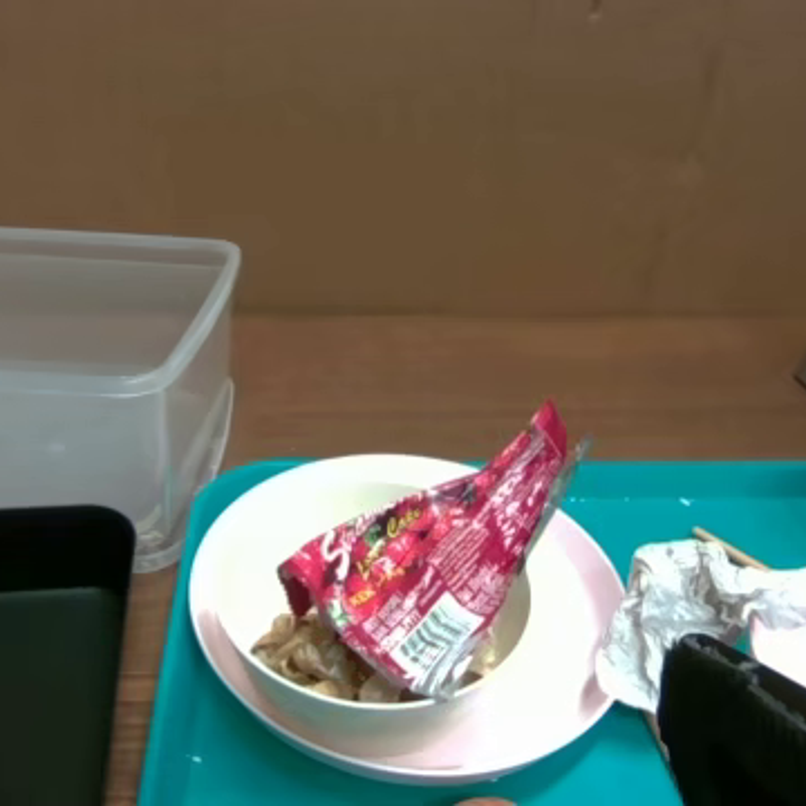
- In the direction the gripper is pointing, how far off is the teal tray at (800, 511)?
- 26.0cm
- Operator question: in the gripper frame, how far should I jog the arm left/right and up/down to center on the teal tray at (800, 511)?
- 26.4cm right, 15.5cm down
